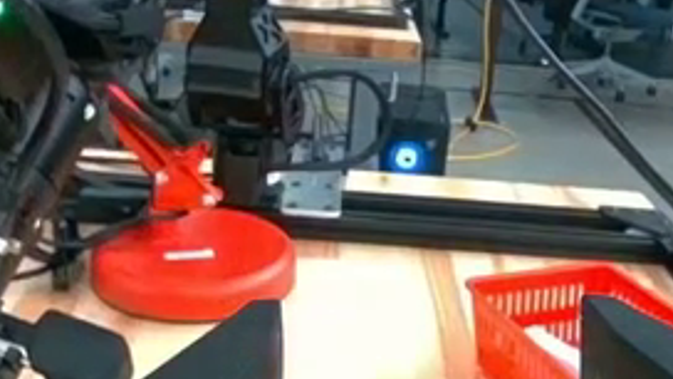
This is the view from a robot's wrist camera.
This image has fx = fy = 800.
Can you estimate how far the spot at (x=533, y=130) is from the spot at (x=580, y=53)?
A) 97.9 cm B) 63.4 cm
A

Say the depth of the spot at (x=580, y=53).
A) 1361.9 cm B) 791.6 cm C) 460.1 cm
C

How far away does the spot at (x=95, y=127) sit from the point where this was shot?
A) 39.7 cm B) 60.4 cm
A

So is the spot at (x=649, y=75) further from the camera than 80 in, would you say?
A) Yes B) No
A

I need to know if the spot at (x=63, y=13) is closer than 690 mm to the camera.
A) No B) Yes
B

